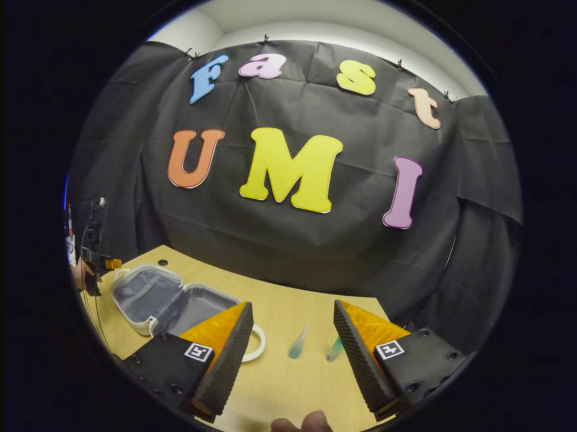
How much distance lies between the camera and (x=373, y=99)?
0.640m

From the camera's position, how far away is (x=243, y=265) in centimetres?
83.8

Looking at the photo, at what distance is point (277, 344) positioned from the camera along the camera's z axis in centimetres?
44.0

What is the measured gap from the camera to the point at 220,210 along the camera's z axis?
81.2 centimetres

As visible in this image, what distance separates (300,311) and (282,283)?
21.6 cm

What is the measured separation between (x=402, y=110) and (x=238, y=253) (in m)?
1.027

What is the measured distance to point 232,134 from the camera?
757 millimetres

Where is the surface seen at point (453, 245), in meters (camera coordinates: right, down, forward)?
(0.833, 0.142, 0.727)

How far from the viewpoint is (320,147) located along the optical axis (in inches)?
28.00

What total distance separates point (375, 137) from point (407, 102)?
0.308 metres

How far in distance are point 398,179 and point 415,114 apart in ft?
1.263

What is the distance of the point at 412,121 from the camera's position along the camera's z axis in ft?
2.090

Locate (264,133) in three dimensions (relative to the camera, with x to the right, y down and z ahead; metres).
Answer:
(-0.094, -0.380, 0.731)

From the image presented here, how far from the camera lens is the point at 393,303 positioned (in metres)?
0.780

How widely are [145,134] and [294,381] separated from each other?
1.210 metres

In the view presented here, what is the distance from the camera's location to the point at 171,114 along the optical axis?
0.702 metres

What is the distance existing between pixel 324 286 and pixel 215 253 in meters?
0.523

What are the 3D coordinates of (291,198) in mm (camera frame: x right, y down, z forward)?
(11, -77, 761)
